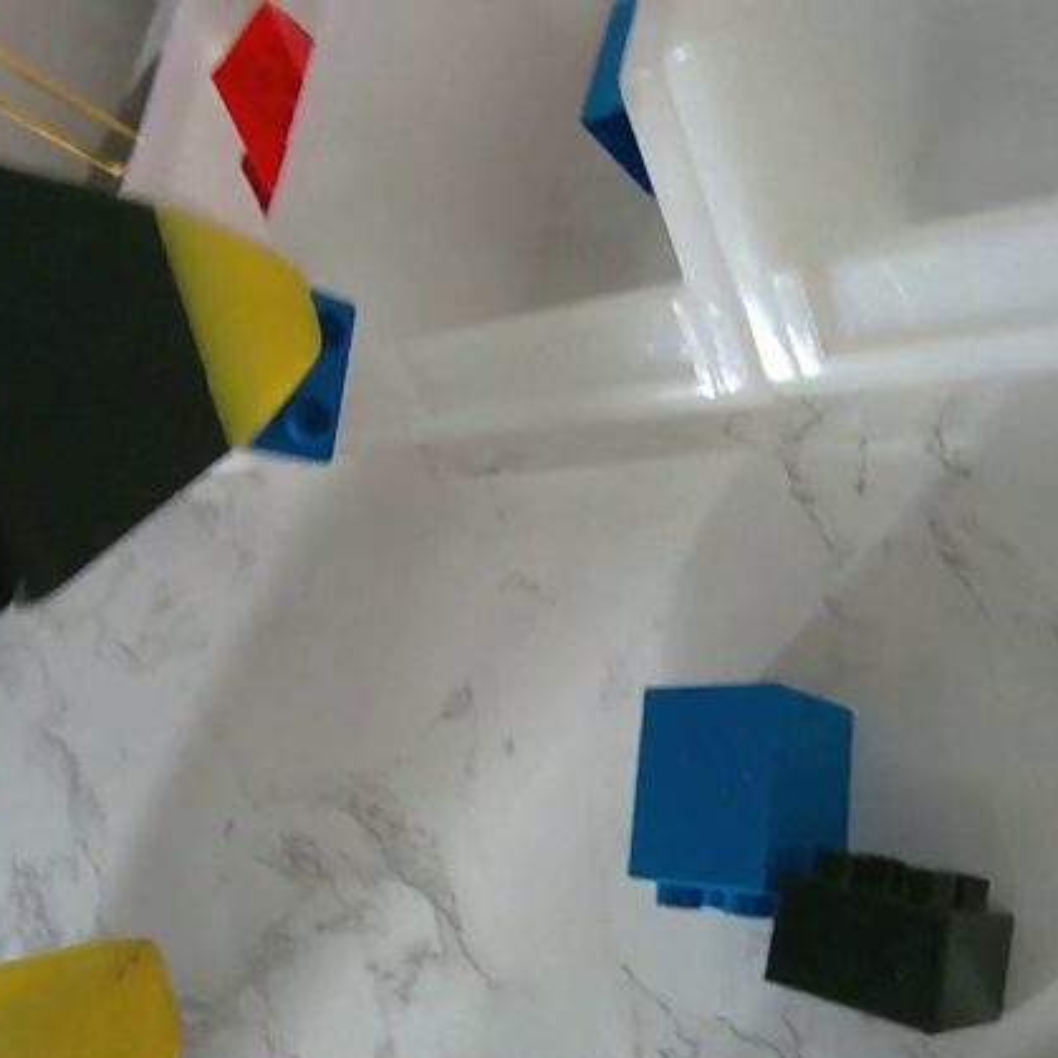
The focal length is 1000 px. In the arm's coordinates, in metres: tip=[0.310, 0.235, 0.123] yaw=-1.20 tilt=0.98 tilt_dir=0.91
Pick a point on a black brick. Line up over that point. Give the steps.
Black brick: at (890, 935)
Spot straight below the gripper: (1036, 995)
Error right in the image ≈ -0.012 m
Error up in the image ≈ 0.009 m
Image right, in the arm's axes = (cos(yaw), sin(yaw)) = (cos(-1.20), sin(-1.20)) = (0.362, -0.932)
Image up, in the arm's axes = (-sin(yaw), cos(yaw)) = (0.932, 0.362)
Move = error right × image right + error up × image up = -0.012 × (0.362, -0.932) + 0.009 × (0.932, 0.362) = (0.004, 0.014) m
New position = tip + move = (0.310, 0.235) + (0.004, 0.014) = (0.314, 0.249) m
Distance to move = √(0.004² + 0.014²) = 0.015 m
Lined up to begin with (within 0.02 m)? 0.015 < 0.02, so yes
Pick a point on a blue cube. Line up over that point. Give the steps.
Blue cube: at (738, 784)
Spot straight below the gripper: (1036, 995)
Error right in the image ≈ -0.039 m
Error up in the image ≈ 0.037 m
Image right, in the arm's axes = (cos(yaw), sin(yaw)) = (cos(-1.20), sin(-1.20)) = (0.362, -0.932)
Image up, in the arm's axes = (-sin(yaw), cos(yaw)) = (0.932, 0.362)
Move = error right × image right + error up × image up = -0.039 × (0.362, -0.932) + 0.037 × (0.932, 0.362) = (0.020, 0.050) m
New position = tip + move = (0.310, 0.235) + (0.020, 0.050) = (0.330, 0.285) m
Distance to move = √(0.020² + 0.050²) = 0.054 m
Lined up to begin with (within 0.02 m)? 0.054 ≥ 0.02, so no
